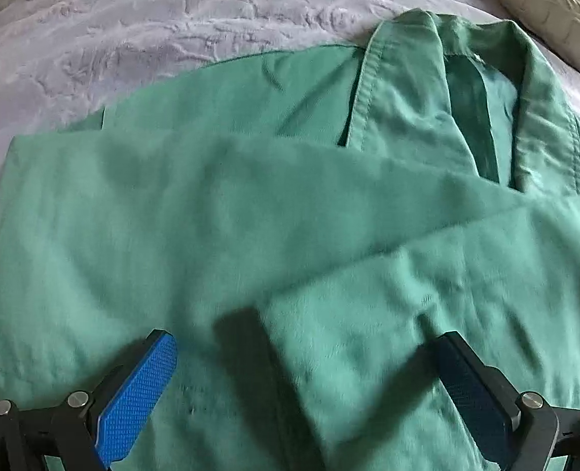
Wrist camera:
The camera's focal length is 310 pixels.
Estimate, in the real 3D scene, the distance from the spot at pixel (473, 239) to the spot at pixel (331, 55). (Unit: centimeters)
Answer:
12.0 cm
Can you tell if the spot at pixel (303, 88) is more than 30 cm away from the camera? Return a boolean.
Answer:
false
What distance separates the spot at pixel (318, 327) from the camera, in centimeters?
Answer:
10.3 cm
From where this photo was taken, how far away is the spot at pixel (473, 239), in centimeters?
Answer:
11.8 cm
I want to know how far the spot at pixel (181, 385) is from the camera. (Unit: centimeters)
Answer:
10.2 cm
